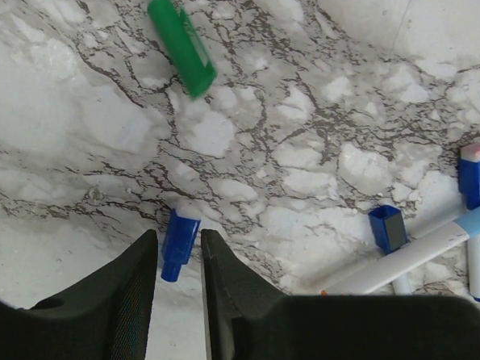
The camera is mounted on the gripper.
Looking at this picture, how long is the blue pen cap at 386,219? 2.5 cm.
